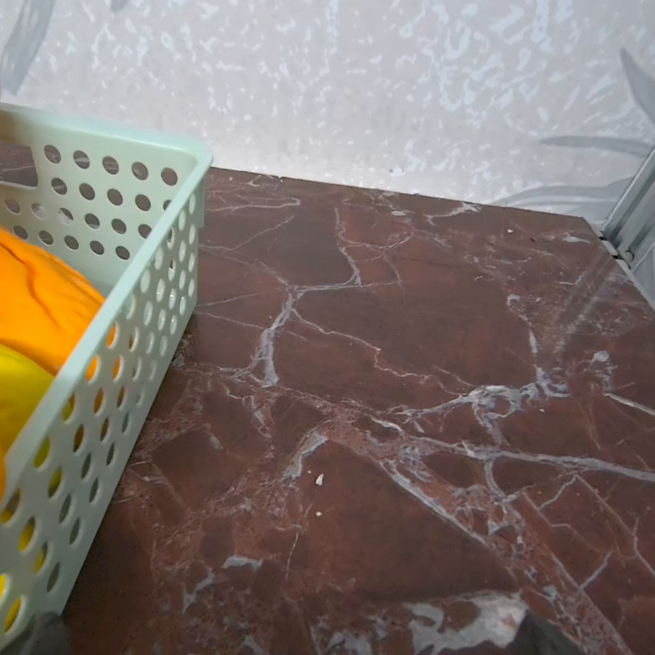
Q: To get my fingers lined up with the basket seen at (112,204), which way and how far do I move sideways in cm?
A: left 9.3
Q: Which direction, up or down in its own view, must the hand go to point right at the basket?
A: up
Q: What is the forward (approach-axis) distance from the jaw tips to the basket in cm? Digits only.
A: 18.5
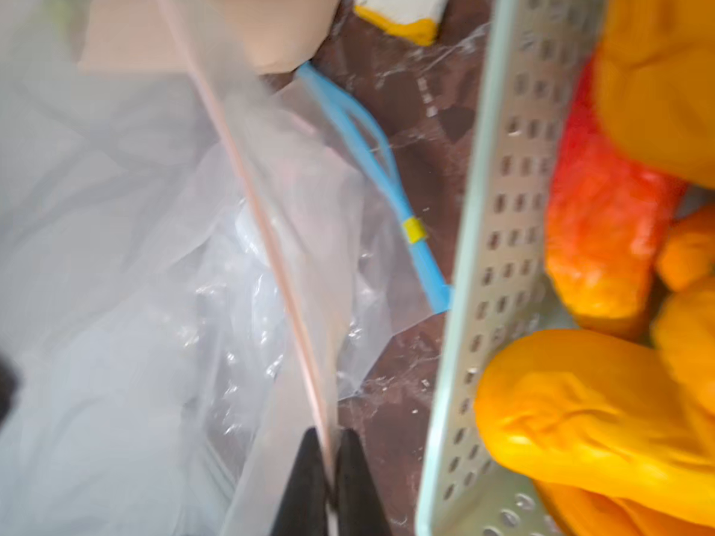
Q: To get my fingers lined up with the pale green basket seen at (482,520), which way and how far do I move sideways in cm?
A: right 7.6
Q: Which direction, up or down in its own view, must the hand go to point right at the pale green basket seen at (482,520)?
A: down
Q: What is the forward (approach-axis) distance from the jaw tips to the pale green basket seen at (482,520) in cm? Digits only.
A: 5.5
